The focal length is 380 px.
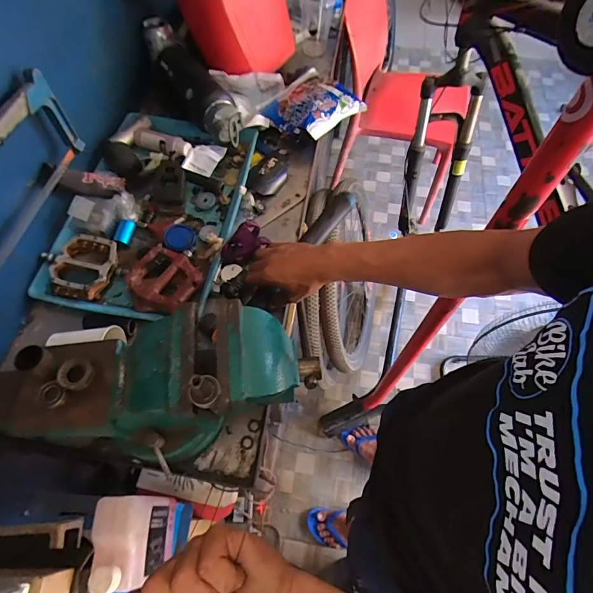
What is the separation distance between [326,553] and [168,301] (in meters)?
1.044

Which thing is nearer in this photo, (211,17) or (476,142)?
(211,17)

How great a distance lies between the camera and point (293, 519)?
1251mm

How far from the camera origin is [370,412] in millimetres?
1286

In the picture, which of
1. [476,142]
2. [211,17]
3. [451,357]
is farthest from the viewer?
[476,142]

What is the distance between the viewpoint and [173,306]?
2.023 ft

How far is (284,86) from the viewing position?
854 millimetres

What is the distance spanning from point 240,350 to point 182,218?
0.400 m

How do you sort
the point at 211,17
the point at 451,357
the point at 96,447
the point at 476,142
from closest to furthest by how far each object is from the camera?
the point at 96,447 < the point at 211,17 < the point at 451,357 < the point at 476,142

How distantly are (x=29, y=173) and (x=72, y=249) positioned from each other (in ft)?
0.435

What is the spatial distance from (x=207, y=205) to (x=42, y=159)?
270 millimetres

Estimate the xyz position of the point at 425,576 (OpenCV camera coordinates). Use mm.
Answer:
(137, 295, 397)

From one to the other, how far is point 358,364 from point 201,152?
0.861 metres

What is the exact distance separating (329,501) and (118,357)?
107.4 centimetres

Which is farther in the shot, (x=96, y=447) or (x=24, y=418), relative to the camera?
(x=96, y=447)

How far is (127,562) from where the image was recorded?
21.54 inches

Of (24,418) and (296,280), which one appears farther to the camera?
(296,280)

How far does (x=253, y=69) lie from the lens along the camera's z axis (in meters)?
0.836

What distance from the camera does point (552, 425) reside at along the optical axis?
0.728 ft

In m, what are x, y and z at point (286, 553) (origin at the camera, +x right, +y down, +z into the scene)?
(-0.034, 0.828, 1.212)

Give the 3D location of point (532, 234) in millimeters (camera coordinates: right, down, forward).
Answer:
(256, -67, 407)

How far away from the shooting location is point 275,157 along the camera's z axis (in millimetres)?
775

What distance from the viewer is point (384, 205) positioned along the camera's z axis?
1852 millimetres
